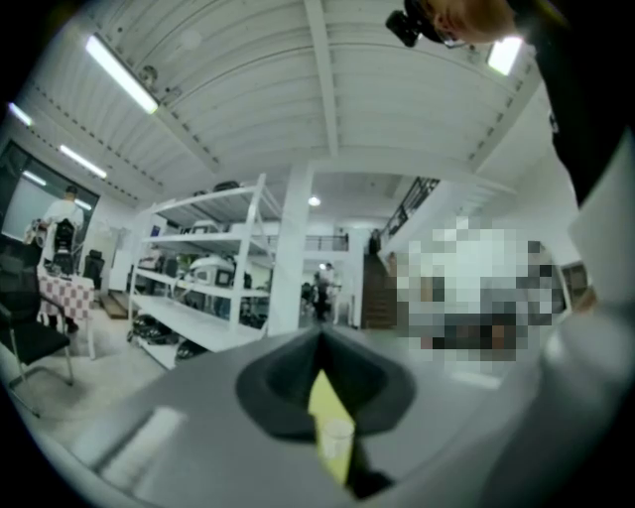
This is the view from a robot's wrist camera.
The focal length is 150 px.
- Which lies at a shorter distance from the camera: pixel (380, 309) or pixel (409, 201)? Answer in JSON.
- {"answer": "pixel (380, 309)"}
- Tell me the distance from the viewpoint to pixel (197, 189). Report lengths in cm. Roughly is fine. Answer in JSON.
- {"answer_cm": 232}
- which one is more distant pixel (399, 157) or pixel (390, 330)
Answer in JSON.
- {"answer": "pixel (390, 330)"}
- What distance separates pixel (194, 236) from the camera? Report lengths in cm. Roughly is fine. Answer in JSON.
- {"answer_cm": 107}
- Does the gap between the lens and pixel (263, 126) exceed 81 cm? Answer in JSON.
- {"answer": true}
- How far are pixel (380, 309) and pixel (263, 126) from each other? Report lengths in cm. Roughly is fine. Answer in JSON.
- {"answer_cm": 414}
